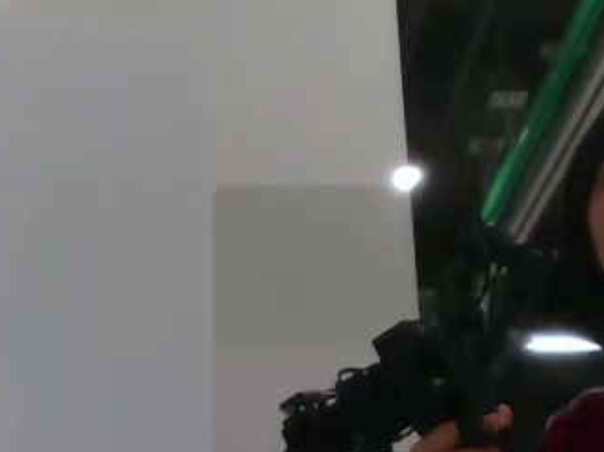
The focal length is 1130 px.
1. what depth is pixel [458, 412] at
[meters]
0.941 meters
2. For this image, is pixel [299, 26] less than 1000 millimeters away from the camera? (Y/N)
N
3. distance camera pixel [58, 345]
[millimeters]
871 millimeters
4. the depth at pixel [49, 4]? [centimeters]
242.7 centimeters
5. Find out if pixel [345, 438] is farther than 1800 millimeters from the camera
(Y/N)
N
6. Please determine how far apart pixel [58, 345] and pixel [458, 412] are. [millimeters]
333 millimeters
